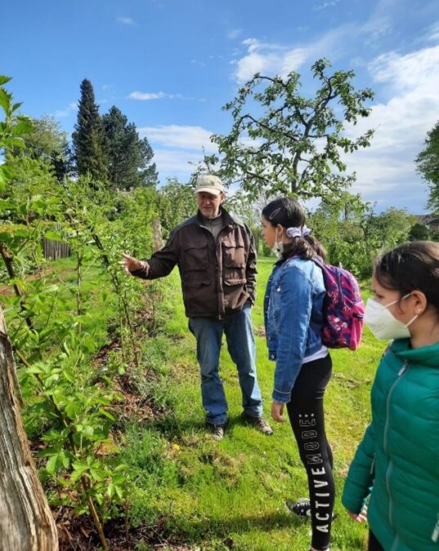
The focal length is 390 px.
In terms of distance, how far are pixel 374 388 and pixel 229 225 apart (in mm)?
2160

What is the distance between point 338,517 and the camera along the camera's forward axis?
2.62 meters

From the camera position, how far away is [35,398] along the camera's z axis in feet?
11.7

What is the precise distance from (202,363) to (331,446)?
1.40 m

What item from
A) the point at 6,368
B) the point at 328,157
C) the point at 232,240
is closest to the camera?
the point at 6,368

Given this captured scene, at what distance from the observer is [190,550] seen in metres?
2.29

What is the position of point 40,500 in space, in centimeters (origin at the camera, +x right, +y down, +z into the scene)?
(-63, 79, 135)

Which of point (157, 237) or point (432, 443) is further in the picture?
point (157, 237)

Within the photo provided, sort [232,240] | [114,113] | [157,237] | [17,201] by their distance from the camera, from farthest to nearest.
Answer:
[114,113] → [157,237] → [232,240] → [17,201]

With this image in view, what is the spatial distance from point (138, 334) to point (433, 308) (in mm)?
4613

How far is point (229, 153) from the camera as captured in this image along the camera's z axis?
4.79m

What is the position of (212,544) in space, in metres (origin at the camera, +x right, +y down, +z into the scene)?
(-0.04, 1.64, 2.34)

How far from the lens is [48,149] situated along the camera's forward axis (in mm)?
49156

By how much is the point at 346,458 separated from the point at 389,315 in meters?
2.50

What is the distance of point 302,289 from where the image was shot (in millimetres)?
1987

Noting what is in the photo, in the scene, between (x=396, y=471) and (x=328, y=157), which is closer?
(x=396, y=471)

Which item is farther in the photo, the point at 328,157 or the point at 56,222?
the point at 328,157

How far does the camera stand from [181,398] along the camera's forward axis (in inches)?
150

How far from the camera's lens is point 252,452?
325 cm

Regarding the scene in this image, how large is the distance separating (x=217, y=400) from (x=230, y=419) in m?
0.35

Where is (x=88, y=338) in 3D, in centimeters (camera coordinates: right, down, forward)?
(-64, 31, 188)

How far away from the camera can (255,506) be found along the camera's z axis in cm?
265

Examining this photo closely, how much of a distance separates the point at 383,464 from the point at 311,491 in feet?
2.90
